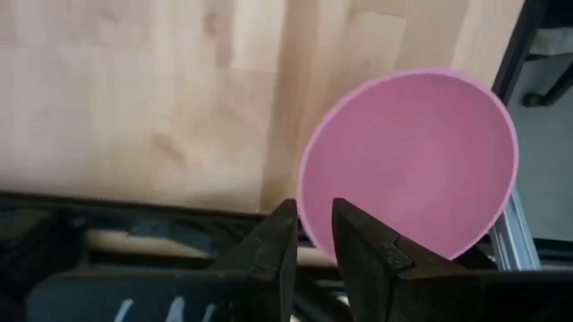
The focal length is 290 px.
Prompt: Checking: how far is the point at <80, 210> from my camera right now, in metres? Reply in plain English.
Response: The z-distance from the camera to the point at <80, 210> is 0.228 metres.

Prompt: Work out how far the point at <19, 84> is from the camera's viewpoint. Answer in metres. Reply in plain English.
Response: From where the picture was taken, the point at <19, 84> is about 0.209 metres away.

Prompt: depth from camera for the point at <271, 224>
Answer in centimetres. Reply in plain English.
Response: The estimated depth of the point at <271, 224> from the camera is 8.1 centimetres.

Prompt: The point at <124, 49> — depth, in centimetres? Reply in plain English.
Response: The depth of the point at <124, 49> is 20.8 centimetres.

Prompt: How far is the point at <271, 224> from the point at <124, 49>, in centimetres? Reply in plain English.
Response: In the real scene, the point at <271, 224> and the point at <124, 49> are separated by 19.8 centimetres, point to point.

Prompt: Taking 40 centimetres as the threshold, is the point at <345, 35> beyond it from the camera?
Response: No

